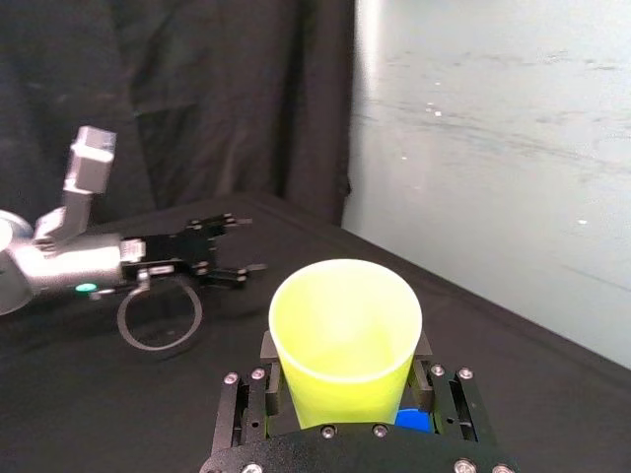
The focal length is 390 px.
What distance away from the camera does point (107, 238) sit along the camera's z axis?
40.1cm

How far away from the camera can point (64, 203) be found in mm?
336

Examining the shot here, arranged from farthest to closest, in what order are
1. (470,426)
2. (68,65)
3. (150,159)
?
1. (150,159)
2. (68,65)
3. (470,426)

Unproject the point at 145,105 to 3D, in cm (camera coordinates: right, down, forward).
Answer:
(-33.9, -26.7, 75.1)

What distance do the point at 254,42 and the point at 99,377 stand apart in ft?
2.285

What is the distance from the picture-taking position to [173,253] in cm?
42.1

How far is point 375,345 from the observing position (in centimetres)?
18.9

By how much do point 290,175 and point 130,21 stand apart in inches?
18.17

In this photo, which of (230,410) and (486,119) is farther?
(486,119)

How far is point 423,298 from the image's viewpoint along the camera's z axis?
529 millimetres

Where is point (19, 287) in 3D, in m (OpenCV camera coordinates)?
(-0.288, 0.043, 0.369)

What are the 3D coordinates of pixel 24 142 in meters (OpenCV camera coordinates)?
(-0.515, -0.175, 0.671)

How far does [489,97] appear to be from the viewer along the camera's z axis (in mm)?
714

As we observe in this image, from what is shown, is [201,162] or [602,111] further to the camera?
[201,162]

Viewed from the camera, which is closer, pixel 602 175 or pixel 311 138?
pixel 602 175

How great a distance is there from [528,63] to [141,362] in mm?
729

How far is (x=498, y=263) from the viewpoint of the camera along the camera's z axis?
2.600 feet

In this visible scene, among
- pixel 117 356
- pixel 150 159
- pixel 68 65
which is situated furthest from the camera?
pixel 150 159

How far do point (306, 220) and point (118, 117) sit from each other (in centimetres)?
40.7

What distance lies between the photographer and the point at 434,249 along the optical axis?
36.51 inches

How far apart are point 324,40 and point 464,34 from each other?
291 mm

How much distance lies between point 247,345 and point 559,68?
2.064 feet

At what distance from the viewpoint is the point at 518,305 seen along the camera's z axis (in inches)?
30.84
